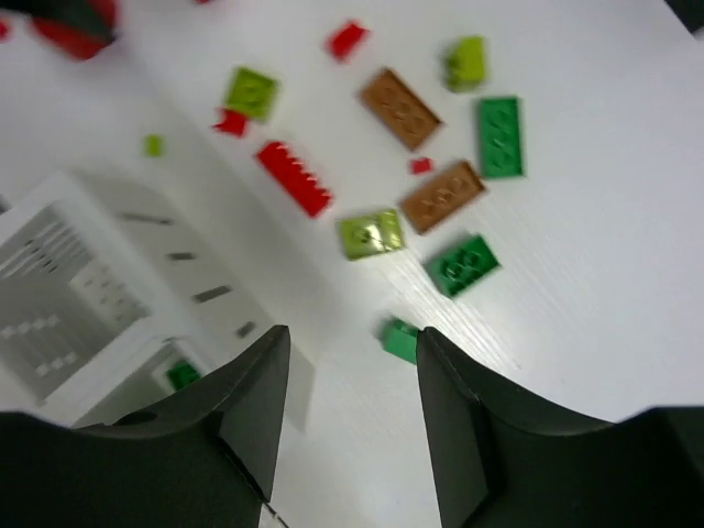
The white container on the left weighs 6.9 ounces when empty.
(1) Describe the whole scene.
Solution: Toy building bricks in several colours are scattered over a white surface, with two black gripper fingers reaching in from the bottom. A white container with open compartments stands on the left, and a green piece is visible inside it.
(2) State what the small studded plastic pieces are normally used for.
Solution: Building toy models
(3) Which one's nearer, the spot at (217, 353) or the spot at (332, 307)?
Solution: The spot at (217, 353).
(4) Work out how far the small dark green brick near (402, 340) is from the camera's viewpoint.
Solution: Roughly 329 mm.
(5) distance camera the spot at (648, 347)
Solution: Roughly 367 mm.
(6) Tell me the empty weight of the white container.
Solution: The white container weighs 6.9 ounces when empty.
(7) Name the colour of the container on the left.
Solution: The container on the left is white.
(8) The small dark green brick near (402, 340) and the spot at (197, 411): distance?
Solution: Roughly 262 mm.
